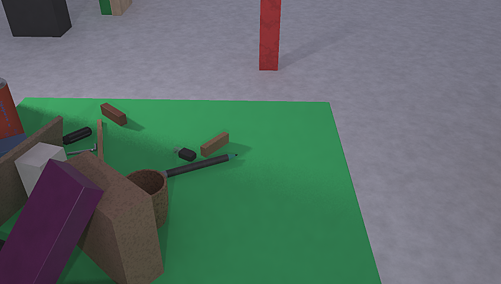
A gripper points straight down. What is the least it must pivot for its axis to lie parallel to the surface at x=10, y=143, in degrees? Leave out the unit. 90
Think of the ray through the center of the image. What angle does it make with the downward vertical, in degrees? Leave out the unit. 56
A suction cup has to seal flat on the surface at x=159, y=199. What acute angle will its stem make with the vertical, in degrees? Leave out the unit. 89
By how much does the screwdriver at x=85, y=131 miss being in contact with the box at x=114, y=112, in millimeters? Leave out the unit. 50
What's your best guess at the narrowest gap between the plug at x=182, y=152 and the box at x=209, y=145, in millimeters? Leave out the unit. 10
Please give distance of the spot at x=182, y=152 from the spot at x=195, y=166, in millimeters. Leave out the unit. 41
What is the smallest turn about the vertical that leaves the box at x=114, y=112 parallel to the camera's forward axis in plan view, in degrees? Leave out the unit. 48
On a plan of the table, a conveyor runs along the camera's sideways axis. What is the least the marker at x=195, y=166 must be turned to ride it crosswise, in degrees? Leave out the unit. 64
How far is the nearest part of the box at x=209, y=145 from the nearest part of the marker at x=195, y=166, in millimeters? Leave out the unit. 15
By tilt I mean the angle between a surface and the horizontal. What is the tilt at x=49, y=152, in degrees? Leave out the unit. 0
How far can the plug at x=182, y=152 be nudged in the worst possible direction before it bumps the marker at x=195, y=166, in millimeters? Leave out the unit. 13
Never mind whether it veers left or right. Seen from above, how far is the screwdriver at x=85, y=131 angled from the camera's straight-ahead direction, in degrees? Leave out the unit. 44
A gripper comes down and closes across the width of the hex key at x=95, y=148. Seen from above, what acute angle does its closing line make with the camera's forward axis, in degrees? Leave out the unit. 18
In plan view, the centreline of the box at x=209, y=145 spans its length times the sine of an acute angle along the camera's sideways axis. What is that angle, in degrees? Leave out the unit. 39
